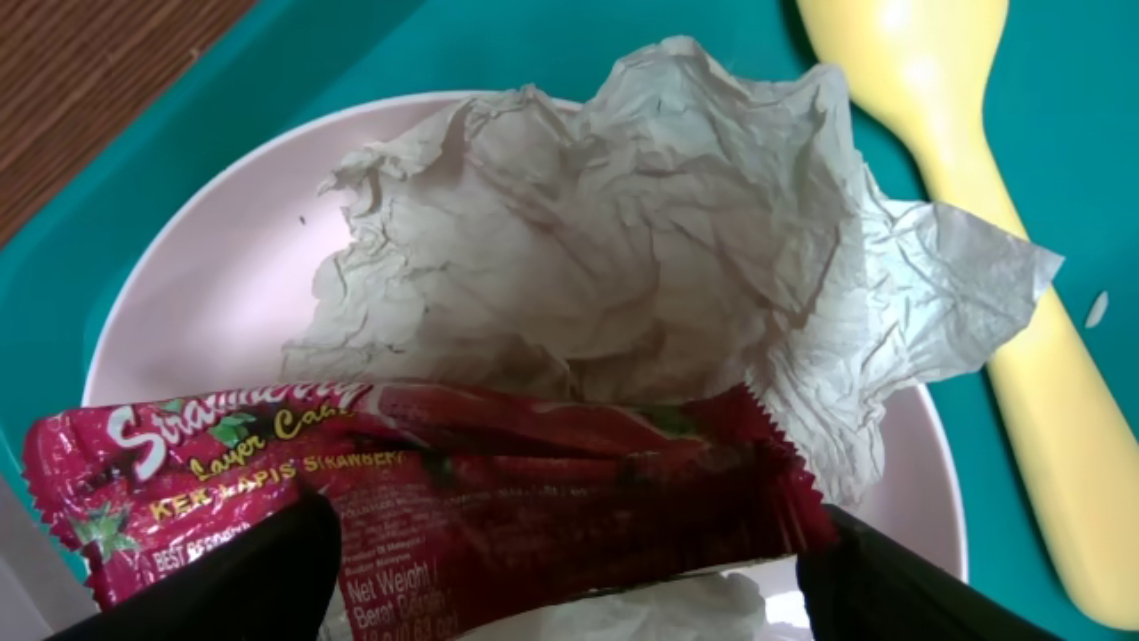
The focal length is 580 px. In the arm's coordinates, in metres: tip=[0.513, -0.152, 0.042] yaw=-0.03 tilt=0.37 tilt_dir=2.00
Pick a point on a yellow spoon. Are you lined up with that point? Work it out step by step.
Yellow spoon: at (1047, 406)
Going straight down, the gripper lands at: (565, 526)
Offset right in the picture ≈ 0.090 m
Offset up in the picture ≈ 0.016 m
Picture right, in the arm's axes = (cos(yaw), sin(yaw)) = (cos(-0.03), sin(-0.03)) = (1.000, -0.030)
Picture up, in the arm's axes = (-sin(yaw), cos(yaw)) = (0.030, 1.000)
Move = offset right × picture right + offset up × picture up = 0.090 × (1.000, -0.030) + 0.016 × (0.030, 1.000) = (0.090, 0.013) m
Target = tip + move = (0.513, -0.152) + (0.090, 0.013) = (0.603, -0.139) m
Length of the move = √(0.090² + 0.013²) = 0.091 m
Lined up (within 0.02 m)? 0.091 ≥ 0.02, so no
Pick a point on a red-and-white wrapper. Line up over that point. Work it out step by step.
Red-and-white wrapper: at (447, 481)
Going straight down, the gripper lands at: (565, 526)
Offset right in the picture ≈ -0.019 m
Offset up in the picture ≈ 0.006 m
Picture right, in the arm's axes = (cos(yaw), sin(yaw)) = (cos(-0.03), sin(-0.03)) = (1.000, -0.030)
Picture up, in the arm's axes = (-sin(yaw), cos(yaw)) = (0.030, 1.000)
Move = offset right × picture right + offset up × picture up = -0.019 × (1.000, -0.030) + 0.006 × (0.030, 1.000) = (-0.019, 0.007) m
Target = tip + move = (0.513, -0.152) + (-0.019, 0.007) = (0.494, -0.145) m
Length of the move = √((-0.019)² + 0.007²) = 0.02025 m
Lined up already (within 0.02 m)? 0.02025 ≥ 0.02, so no
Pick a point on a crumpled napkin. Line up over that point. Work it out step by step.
Crumpled napkin: at (623, 234)
Going straight down, the gripper lands at: (565, 526)
Offset right in the picture ≈ 0.008 m
Offset up in the picture ≈ 0.047 m
Picture right, in the arm's axes = (cos(yaw), sin(yaw)) = (cos(-0.03), sin(-0.03)) = (1.000, -0.030)
Picture up, in the arm's axes = (-sin(yaw), cos(yaw)) = (0.030, 1.000)
Move = offset right × picture right + offset up × picture up = 0.008 × (1.000, -0.030) + 0.047 × (0.030, 1.000) = (0.009, 0.047) m
Target = tip + move = (0.513, -0.152) + (0.009, 0.047) = (0.522, -0.105) m
Length of the move = √(0.009² + 0.047²) = 0.048 m
Lined up already (within 0.02 m)? 0.048 ≥ 0.02, so no
